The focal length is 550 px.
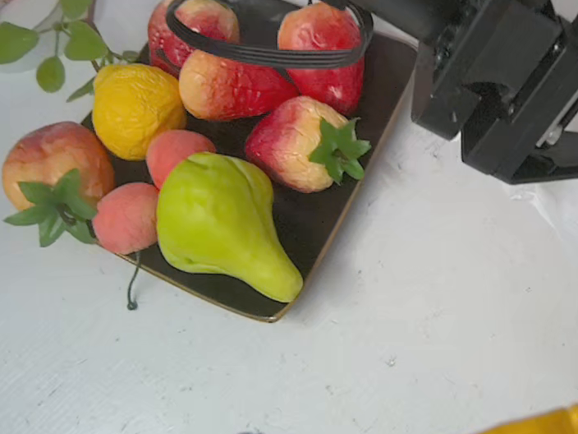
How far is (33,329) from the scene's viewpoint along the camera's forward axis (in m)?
0.405

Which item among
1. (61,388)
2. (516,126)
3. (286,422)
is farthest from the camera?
(61,388)

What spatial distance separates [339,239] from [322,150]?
0.058 metres

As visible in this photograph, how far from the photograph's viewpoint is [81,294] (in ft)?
1.328

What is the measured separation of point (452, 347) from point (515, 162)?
7.46 inches

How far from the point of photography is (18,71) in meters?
0.504

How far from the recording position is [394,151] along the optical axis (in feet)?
1.234

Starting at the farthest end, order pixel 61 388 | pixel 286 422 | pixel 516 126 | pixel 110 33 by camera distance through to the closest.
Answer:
pixel 110 33
pixel 61 388
pixel 286 422
pixel 516 126

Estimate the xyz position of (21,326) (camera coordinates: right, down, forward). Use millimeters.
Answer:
(-154, 59, 408)

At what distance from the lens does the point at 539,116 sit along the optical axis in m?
0.141

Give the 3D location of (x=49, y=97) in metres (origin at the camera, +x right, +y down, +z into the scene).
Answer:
(-0.174, -0.089, 0.481)

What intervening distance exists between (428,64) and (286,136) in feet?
0.642

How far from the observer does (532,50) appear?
0.129 meters

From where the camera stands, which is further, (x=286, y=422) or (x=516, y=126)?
(x=286, y=422)

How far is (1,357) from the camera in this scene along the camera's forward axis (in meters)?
0.404

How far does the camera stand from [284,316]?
0.357m

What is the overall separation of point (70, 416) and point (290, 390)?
127 millimetres

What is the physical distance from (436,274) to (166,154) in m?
0.181

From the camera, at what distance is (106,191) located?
15.50 inches

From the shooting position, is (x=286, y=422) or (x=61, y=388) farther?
(x=61, y=388)

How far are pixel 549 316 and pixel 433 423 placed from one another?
0.289 ft

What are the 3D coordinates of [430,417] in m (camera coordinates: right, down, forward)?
(0.081, 0.104, 0.311)

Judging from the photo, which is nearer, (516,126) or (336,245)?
(516,126)
